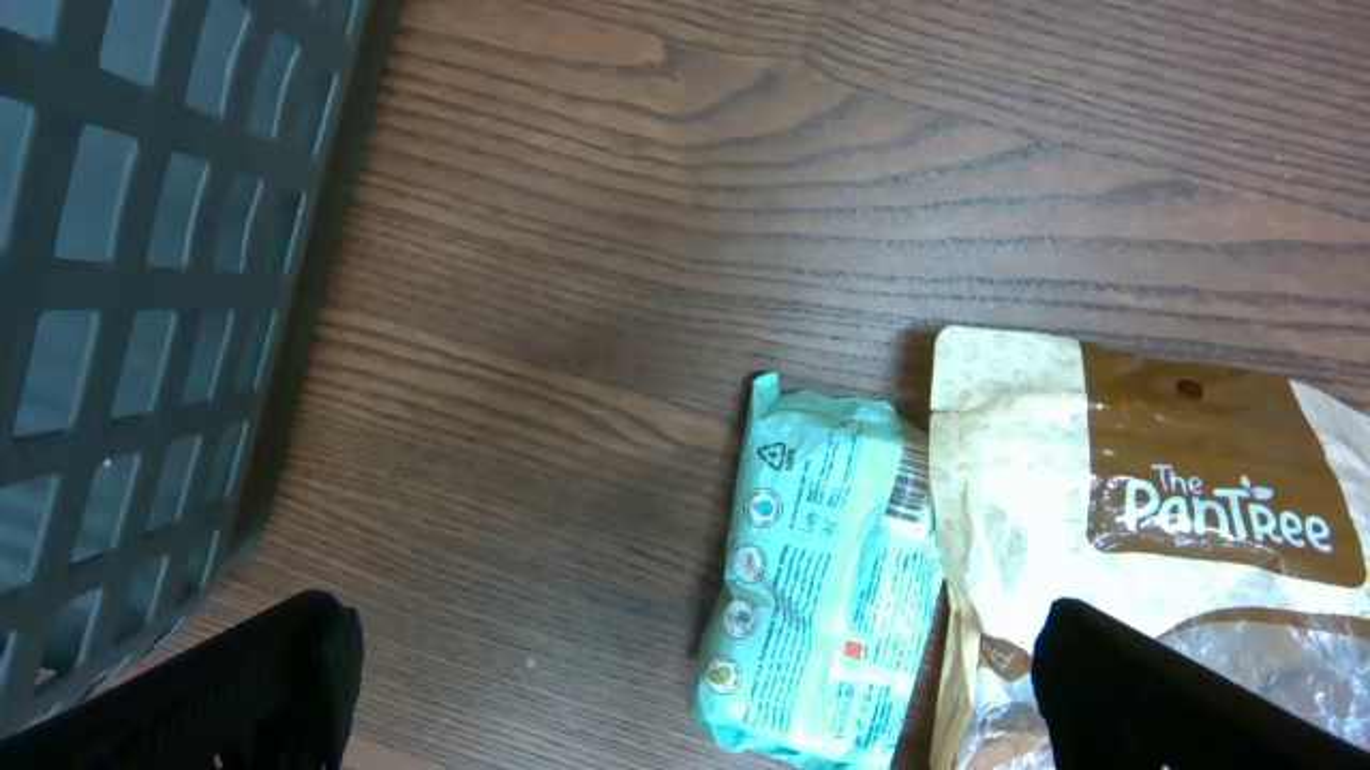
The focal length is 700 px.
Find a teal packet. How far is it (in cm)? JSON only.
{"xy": [816, 638], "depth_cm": 22.6}
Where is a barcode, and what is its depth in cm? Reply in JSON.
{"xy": [910, 510], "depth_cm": 22.7}
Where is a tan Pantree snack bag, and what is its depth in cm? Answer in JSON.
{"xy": [1152, 482], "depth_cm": 19.3}
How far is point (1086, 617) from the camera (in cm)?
8.6
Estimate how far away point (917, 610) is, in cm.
22.7
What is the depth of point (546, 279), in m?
0.25
